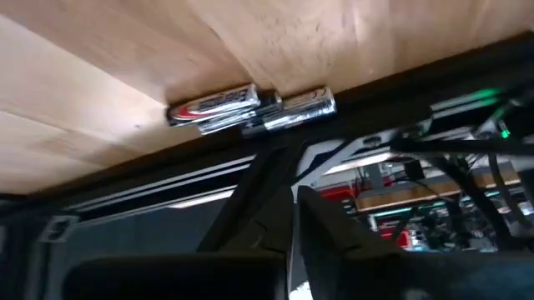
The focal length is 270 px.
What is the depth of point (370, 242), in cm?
6.2
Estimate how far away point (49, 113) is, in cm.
12.7
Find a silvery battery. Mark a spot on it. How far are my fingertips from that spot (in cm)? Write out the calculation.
Where the fingertips would meet: pixel (298, 197), depth ≈ 10.9 cm
Silvery battery: pixel (227, 102), depth ≈ 12.7 cm
Ahead = object depth - fingertip depth = 12.7 - 10.9 = 1.8 cm
Right of the fingertips ≈ -3.1 cm
Down from the fingertips ≈ -4.1 cm
Distance = √(ahead² + right² + down²) = √(1.8² + (-3.1)² + (-4.1)²) = 5.4 cm
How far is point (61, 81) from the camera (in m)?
0.107
